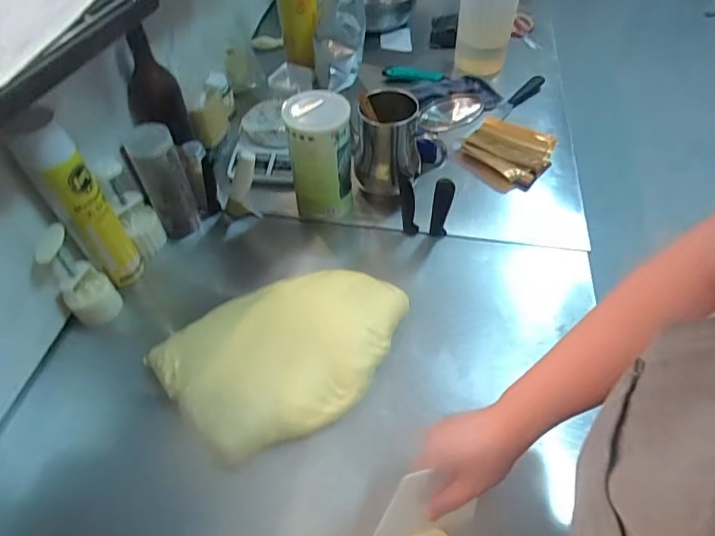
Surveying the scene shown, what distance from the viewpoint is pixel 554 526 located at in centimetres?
57.0

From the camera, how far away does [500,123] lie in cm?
95.5

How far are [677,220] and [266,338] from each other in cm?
197.2

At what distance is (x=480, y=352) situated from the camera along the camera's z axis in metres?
0.684

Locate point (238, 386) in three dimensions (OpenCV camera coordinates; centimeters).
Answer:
(-15.1, 15.0, 60.4)

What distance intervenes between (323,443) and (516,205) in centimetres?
53.9

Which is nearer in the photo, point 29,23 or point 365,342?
point 29,23

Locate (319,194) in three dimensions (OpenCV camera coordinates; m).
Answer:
(-0.064, -0.125, 0.810)

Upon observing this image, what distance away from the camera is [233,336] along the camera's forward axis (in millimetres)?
650

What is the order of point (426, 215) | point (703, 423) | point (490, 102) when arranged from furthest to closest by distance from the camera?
point (490, 102) > point (426, 215) > point (703, 423)

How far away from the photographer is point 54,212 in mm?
611

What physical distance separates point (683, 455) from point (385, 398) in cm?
45.6

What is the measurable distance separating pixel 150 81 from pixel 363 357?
0.530 m

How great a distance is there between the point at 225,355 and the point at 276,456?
0.478ft

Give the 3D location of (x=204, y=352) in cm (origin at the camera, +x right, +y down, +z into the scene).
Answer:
(-20.3, 11.3, 63.2)

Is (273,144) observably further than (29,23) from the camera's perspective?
Yes

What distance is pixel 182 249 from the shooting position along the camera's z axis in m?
0.863

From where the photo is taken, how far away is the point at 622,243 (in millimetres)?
1992

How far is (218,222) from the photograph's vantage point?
0.859m

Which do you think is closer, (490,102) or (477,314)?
(477,314)

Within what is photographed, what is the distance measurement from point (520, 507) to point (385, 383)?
223 millimetres

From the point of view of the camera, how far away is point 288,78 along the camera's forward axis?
1010 mm

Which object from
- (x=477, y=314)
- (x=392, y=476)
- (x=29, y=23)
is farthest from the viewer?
(x=477, y=314)
